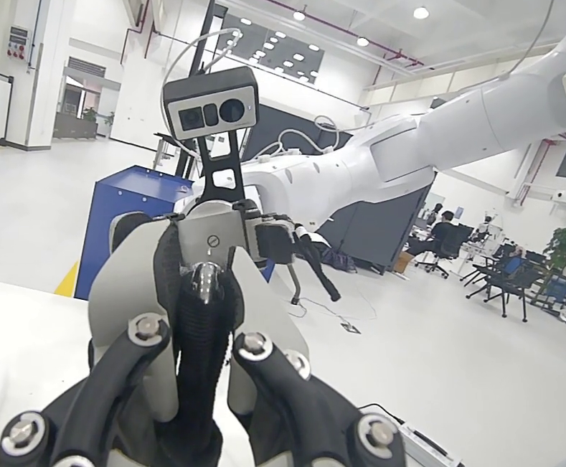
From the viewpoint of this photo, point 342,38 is 25.0 ft away.
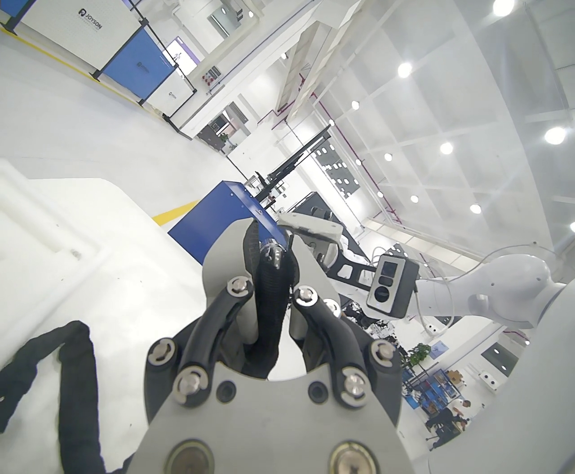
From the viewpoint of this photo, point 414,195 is 20.9 ft away.
